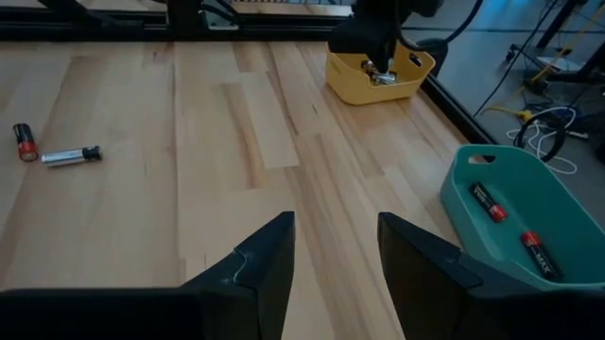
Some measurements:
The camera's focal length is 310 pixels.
<question>Sideways distance, fingertips to the yellow plastic bin at (347, 79)? No need to be exact. Write numbers in words.</question>
<answer>Right forty-seven millimetres</answer>
<question>Hey, is the battery at (25, 144) within 600 millimetres of your fingertips right now? Write 1 for yes and 0 for no.</question>
<answer>1</answer>
<question>I need to line up with the teal plastic bin at (543, 208). How far sideways? No need to be exact. Write numbers in words.</question>
<answer>Right two hundred thirty-seven millimetres</answer>
<question>I need the approach-axis distance from the fingertips to the yellow plastic bin at (347, 79). No need to be exact. Write numbers in words.</question>
<answer>Three hundred forty-seven millimetres</answer>
